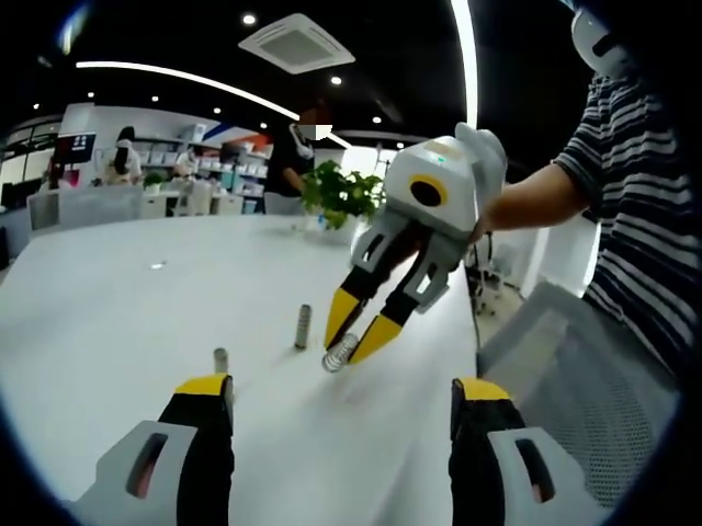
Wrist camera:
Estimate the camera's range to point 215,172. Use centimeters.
375.0
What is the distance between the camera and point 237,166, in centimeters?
343.6
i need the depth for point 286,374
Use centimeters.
21.8
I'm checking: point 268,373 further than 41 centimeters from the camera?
No
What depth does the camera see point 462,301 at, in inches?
21.8
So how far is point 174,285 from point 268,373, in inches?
9.9
